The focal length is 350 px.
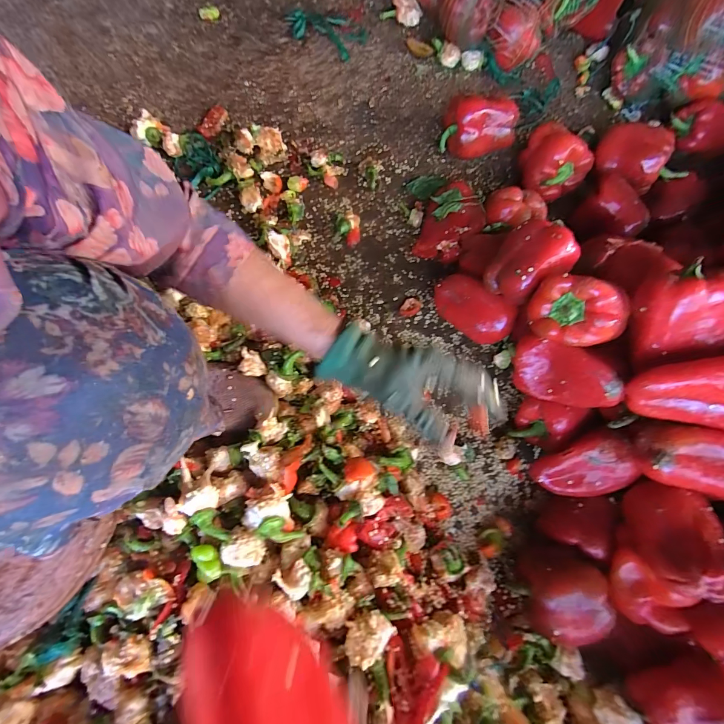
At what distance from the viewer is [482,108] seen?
19.65 inches

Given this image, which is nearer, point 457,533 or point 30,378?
point 30,378

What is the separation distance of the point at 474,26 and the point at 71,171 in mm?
642

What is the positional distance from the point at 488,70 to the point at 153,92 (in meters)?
0.55

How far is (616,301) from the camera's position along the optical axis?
33.5cm

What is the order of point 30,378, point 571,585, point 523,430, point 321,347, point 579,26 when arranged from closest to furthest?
1. point 30,378
2. point 321,347
3. point 571,585
4. point 523,430
5. point 579,26

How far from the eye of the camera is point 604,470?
1.288ft

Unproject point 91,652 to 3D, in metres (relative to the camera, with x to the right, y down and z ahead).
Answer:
(-0.261, 0.280, 0.338)

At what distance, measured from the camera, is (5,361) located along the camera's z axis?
0.347ft

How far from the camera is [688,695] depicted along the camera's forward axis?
31.4 centimetres

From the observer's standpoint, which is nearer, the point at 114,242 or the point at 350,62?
the point at 114,242

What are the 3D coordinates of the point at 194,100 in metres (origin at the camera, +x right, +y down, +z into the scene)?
(-0.281, -0.437, 0.585)

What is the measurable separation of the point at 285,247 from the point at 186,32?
1.397 feet

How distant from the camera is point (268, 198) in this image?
0.57 metres

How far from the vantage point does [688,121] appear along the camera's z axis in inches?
19.46

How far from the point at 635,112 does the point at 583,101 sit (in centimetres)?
7.8

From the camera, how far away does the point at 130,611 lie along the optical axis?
0.33 m

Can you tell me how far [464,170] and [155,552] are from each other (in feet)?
2.23

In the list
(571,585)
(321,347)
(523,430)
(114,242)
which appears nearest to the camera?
(114,242)

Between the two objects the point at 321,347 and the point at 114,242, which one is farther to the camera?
the point at 321,347

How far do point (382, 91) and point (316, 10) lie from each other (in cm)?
19.5

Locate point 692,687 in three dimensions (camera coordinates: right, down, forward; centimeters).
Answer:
(29.9, 29.4, 31.6)

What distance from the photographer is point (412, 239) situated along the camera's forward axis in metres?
0.57
